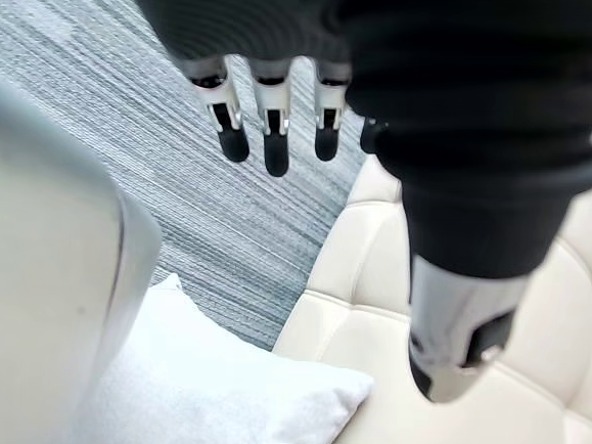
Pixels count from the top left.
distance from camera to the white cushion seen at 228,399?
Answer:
~333 mm
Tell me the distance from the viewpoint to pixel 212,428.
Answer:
~321 mm
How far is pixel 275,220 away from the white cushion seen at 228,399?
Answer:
~386 mm
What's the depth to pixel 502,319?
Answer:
~72 mm
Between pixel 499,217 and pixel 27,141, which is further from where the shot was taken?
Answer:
pixel 27,141
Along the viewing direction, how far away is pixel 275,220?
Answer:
~666 mm
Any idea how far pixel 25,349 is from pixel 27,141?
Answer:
~70 mm
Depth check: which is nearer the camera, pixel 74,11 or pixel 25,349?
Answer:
pixel 25,349
